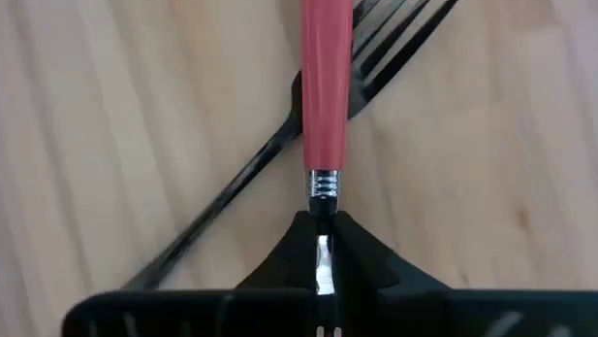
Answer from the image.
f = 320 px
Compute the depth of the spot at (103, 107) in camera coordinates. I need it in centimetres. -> 11.1 centimetres
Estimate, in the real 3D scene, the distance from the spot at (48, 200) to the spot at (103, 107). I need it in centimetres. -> 3.9 centimetres
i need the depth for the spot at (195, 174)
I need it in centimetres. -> 11.2 centimetres
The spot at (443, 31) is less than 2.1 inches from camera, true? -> No
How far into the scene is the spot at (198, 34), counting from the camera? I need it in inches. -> 4.3 inches
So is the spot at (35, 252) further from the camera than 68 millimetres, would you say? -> Yes
